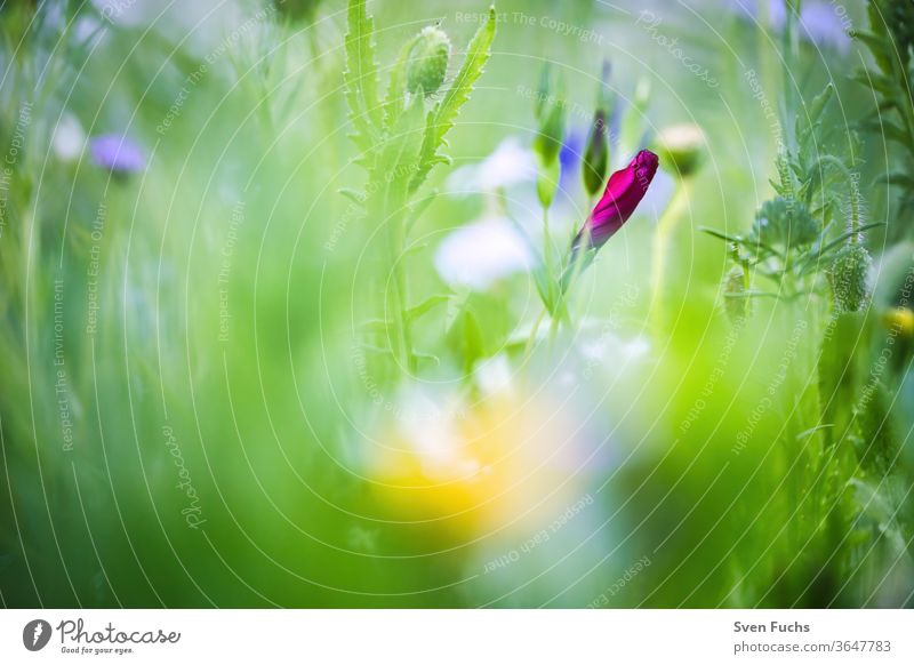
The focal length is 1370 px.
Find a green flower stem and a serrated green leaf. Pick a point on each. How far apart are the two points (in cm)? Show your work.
Green flower stem: pixel (399, 296), depth ≈ 36.9 cm
Serrated green leaf: pixel (454, 98), depth ≈ 36.8 cm
Difference in the image plane ≈ 5.5 cm
Depth difference = 36.9 - 36.8 = 0.1 cm
Straight-line distance = √(difference in the image plane² + depth difference²) = √(5.5² + 0.1²) = 5.5 cm
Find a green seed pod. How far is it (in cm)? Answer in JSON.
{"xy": [850, 278], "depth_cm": 38.0}
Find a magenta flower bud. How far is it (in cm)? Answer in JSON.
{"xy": [618, 200], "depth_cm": 36.9}
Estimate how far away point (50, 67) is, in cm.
36.5
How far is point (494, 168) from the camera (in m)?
0.372
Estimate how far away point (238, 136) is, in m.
0.368
